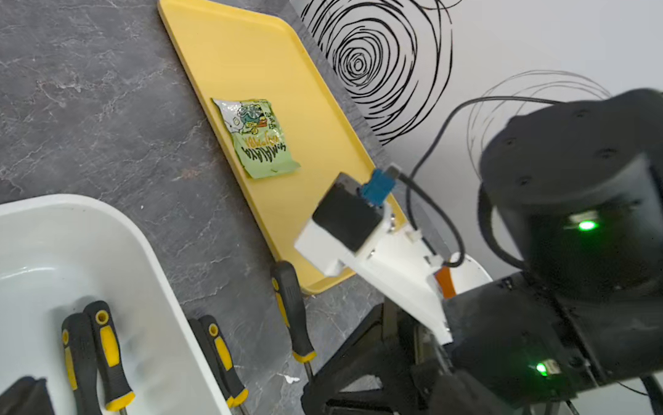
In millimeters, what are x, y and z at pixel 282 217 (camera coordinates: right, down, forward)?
(-55, 10, 440)

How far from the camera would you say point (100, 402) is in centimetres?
23.7

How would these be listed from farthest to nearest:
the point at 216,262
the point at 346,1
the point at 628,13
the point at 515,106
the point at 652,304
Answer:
the point at 346,1
the point at 515,106
the point at 628,13
the point at 216,262
the point at 652,304

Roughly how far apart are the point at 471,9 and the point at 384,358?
60.0cm

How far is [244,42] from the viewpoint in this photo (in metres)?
0.550

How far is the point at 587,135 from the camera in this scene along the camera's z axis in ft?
0.602

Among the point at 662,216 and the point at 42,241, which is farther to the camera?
the point at 42,241

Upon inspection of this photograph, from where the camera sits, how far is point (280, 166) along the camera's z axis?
0.475 m

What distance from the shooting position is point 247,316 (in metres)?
0.356

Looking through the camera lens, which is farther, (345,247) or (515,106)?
(515,106)

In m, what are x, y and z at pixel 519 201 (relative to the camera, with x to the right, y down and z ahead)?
(0.069, -0.003, 0.179)

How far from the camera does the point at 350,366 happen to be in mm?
259

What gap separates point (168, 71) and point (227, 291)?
23.4 cm

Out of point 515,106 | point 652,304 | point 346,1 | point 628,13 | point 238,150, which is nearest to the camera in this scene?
point 652,304

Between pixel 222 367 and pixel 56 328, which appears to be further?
pixel 222 367

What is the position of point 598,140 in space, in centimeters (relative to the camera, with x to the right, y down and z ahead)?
(9.7, -2.5, 17.9)

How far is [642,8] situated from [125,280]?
68.1cm

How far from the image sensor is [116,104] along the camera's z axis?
34.5 cm

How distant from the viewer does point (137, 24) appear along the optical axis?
16.30 inches

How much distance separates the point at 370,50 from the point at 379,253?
0.610 metres

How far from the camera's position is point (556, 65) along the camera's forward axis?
64.9cm

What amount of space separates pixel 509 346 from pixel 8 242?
0.265 metres

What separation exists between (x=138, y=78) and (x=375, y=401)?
33.3 cm
